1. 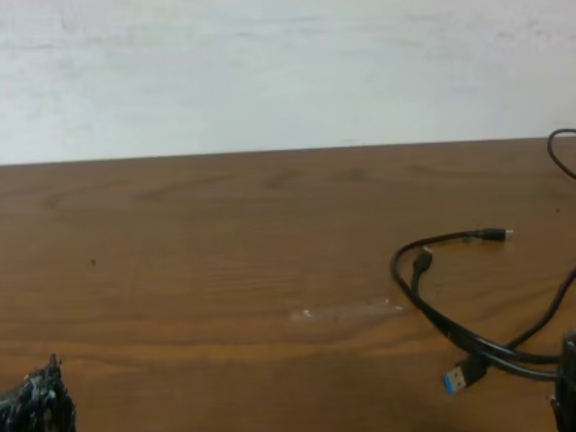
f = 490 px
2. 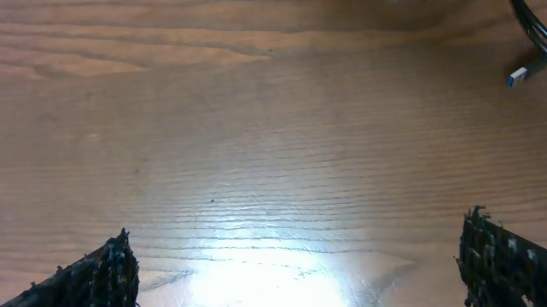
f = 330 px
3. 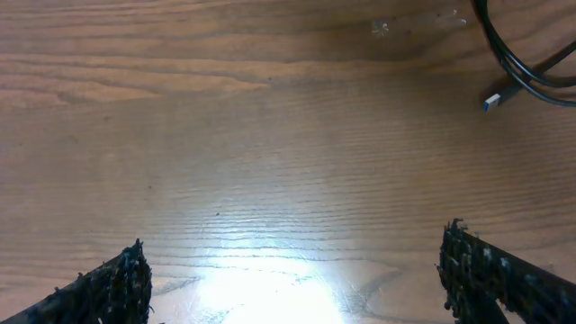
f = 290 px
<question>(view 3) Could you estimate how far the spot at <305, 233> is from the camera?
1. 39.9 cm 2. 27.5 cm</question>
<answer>2</answer>
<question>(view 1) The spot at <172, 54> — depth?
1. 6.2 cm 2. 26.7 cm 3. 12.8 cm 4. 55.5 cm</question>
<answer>4</answer>
